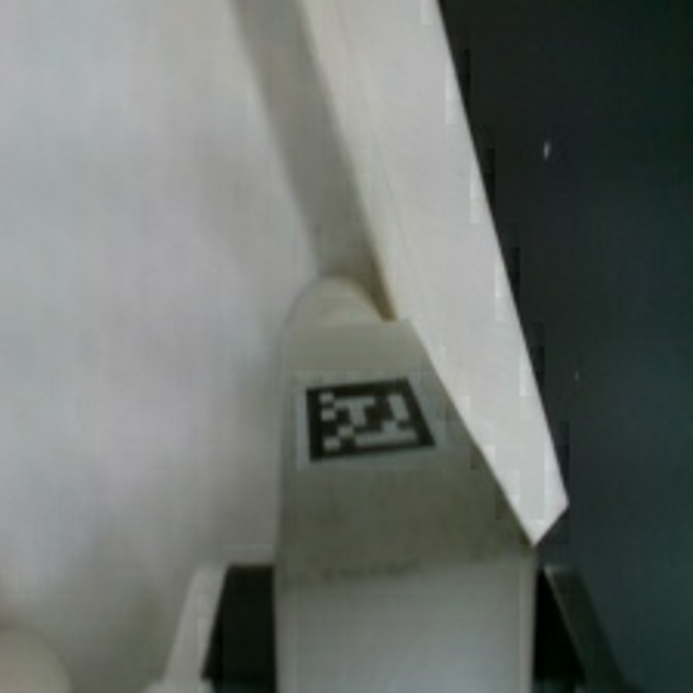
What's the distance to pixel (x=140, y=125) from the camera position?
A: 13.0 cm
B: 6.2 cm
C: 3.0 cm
A
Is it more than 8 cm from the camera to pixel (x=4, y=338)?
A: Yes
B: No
A
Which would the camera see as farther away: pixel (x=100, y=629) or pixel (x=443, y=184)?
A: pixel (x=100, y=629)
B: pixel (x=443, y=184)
A
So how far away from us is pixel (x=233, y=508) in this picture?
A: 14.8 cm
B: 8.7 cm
A
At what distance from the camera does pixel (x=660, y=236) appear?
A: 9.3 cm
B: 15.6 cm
B
